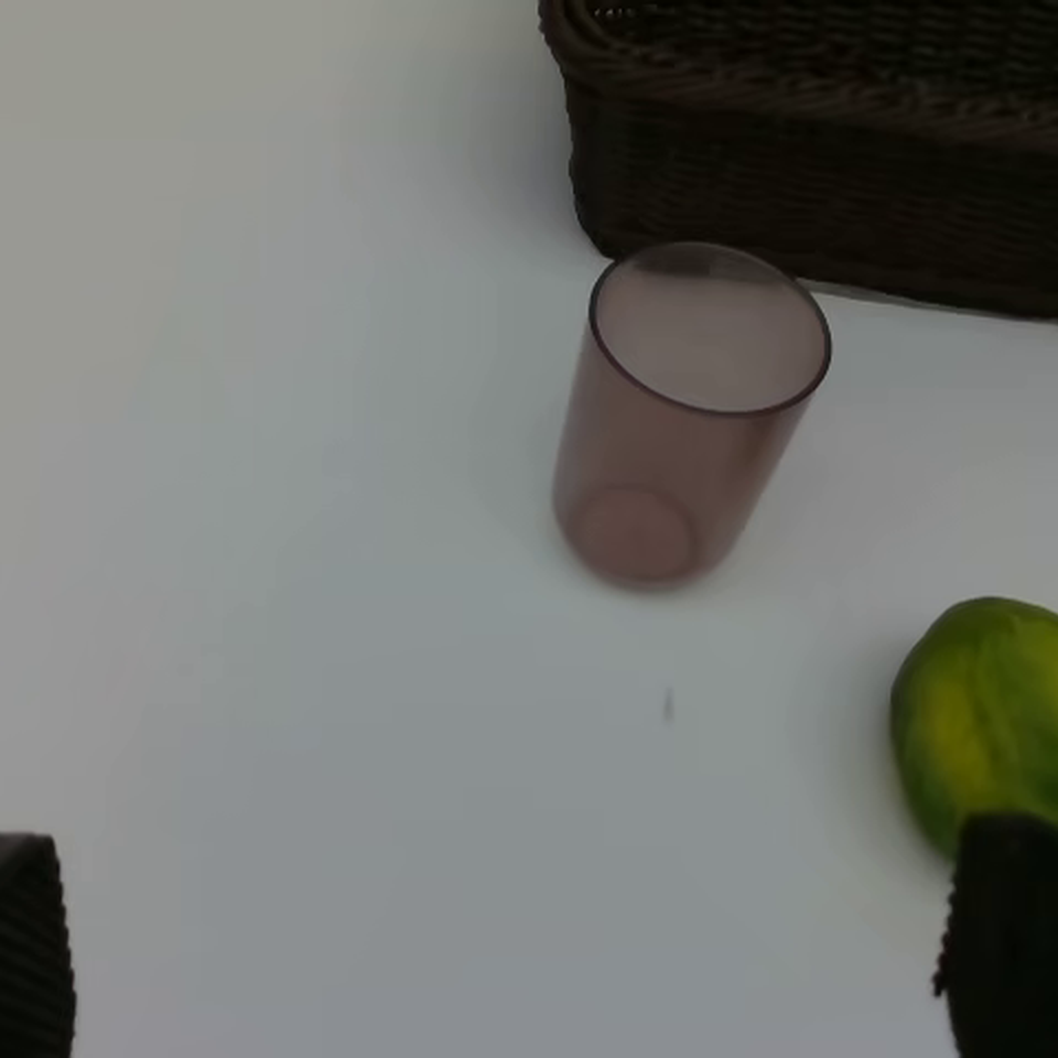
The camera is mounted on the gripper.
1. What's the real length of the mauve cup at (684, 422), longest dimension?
10.9 cm.
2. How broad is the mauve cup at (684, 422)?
6.4 cm.
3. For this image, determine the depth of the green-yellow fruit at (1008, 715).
36.0 cm.
